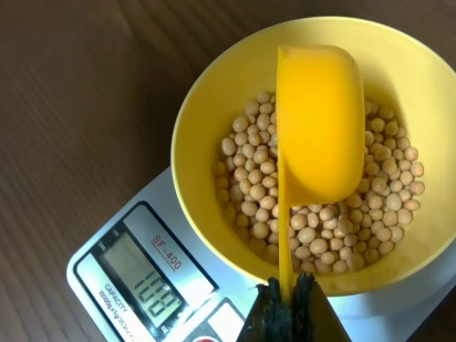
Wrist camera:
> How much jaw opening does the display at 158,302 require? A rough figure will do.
17 mm.
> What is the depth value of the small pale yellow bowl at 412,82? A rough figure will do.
156 mm.
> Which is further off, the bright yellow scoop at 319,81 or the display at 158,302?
The display.
